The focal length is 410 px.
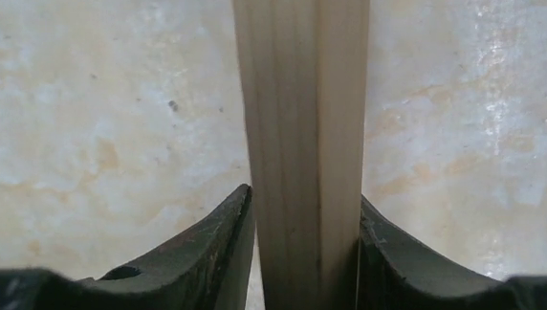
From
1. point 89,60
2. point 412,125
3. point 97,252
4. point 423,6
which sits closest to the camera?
point 423,6

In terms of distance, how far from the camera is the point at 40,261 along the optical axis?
307mm

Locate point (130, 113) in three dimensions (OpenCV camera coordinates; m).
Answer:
(-0.074, -0.022, 0.222)

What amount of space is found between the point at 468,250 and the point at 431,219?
0.089ft

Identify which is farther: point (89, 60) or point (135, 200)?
point (135, 200)

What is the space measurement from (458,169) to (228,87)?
0.116 metres

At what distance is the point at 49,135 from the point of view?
0.802 feet

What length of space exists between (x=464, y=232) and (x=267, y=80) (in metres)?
0.177

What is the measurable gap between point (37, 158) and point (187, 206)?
0.313ft

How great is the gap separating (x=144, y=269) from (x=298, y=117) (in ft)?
0.131

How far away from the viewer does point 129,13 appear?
0.194m

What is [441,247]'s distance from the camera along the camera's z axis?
214 mm

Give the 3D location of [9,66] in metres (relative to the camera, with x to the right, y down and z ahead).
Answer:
(-0.139, -0.047, 0.227)

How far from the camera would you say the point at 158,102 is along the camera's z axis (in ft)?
0.703

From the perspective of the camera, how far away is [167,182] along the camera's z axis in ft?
0.785

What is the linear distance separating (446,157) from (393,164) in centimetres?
2.5

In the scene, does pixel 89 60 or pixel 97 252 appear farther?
pixel 97 252

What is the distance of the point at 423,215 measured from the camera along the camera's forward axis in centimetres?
20.7

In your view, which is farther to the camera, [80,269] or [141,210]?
[80,269]

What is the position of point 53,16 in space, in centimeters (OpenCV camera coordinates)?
(-10.6, -6.7, 20.5)

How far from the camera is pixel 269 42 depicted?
0.064 meters

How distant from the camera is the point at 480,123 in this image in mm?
176

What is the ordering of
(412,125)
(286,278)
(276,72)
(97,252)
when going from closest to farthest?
(276,72), (286,278), (412,125), (97,252)
